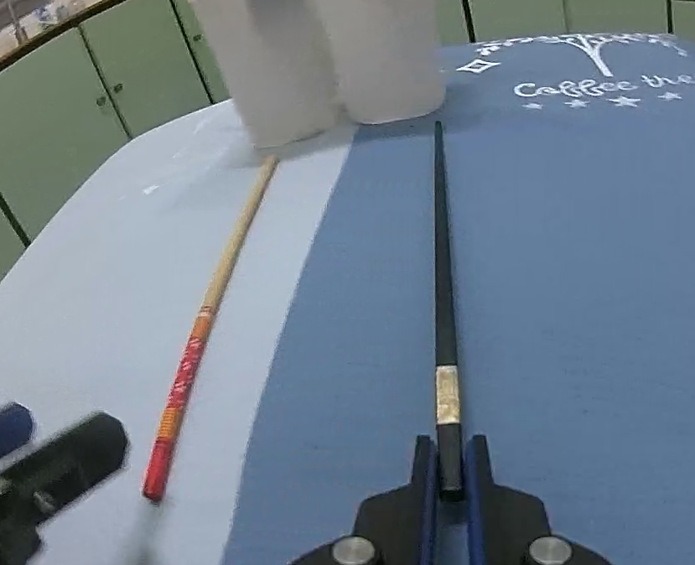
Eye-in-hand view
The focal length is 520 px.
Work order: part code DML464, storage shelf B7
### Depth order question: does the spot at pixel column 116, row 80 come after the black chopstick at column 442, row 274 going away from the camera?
Yep.

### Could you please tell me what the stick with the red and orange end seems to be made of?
Wood, most likely

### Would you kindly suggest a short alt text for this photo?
Two slender sticks on a blue tabletop

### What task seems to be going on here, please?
Gripping or placing a chopstick

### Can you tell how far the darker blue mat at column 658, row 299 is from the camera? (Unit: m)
Estimated at 0.147 metres.

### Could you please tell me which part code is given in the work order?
The part code given in the work order is DML464.

